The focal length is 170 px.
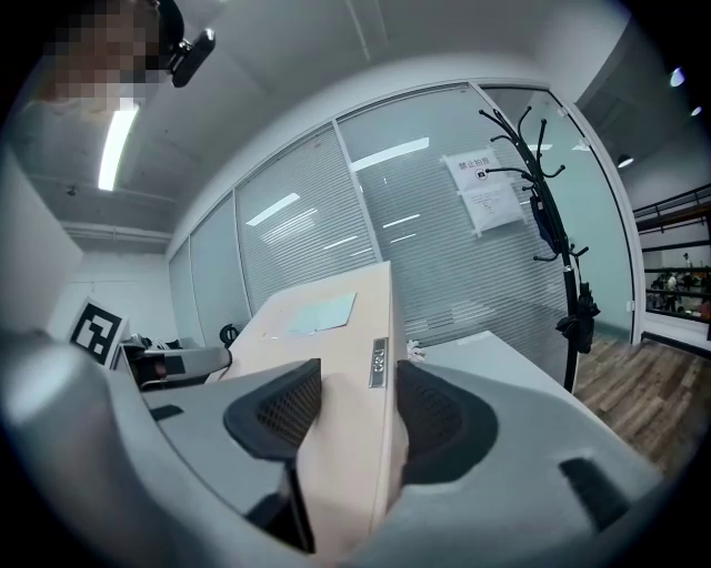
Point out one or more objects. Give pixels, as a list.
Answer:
- folder [332, 334]

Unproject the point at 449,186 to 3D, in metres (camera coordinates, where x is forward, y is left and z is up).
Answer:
(0.754, -0.488, 0.489)

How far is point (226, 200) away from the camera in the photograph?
1.326 meters

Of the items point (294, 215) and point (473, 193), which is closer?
point (473, 193)

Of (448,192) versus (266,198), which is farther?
(266,198)

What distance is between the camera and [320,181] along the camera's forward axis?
3.254 ft

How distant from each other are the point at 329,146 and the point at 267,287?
109.8 cm

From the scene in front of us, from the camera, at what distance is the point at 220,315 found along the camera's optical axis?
1.332 metres

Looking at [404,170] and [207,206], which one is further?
[207,206]

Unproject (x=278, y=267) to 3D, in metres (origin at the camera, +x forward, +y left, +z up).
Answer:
(1.096, 0.548, 0.078)

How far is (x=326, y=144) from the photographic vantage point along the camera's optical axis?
98.3 cm

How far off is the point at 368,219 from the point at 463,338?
2.624ft

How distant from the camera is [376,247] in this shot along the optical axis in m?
0.873

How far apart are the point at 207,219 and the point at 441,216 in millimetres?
2250

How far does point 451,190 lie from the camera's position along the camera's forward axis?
752mm

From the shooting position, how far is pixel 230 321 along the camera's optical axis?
4.191 feet

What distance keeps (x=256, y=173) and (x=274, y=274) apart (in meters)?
0.954

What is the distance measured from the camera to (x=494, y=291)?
2.304 feet
